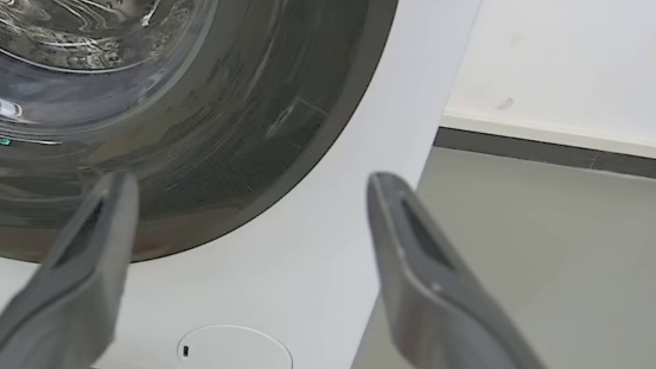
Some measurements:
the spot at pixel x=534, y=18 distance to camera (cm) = 101.8
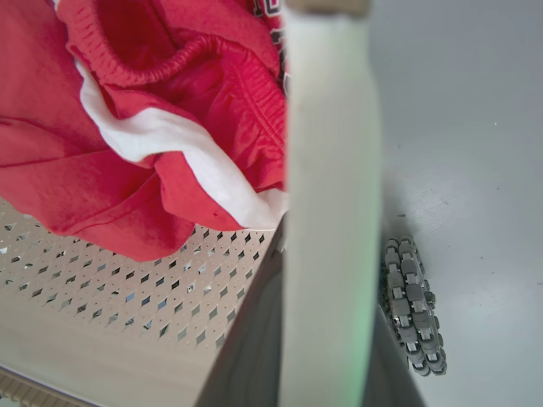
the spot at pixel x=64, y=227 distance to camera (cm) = 16.5
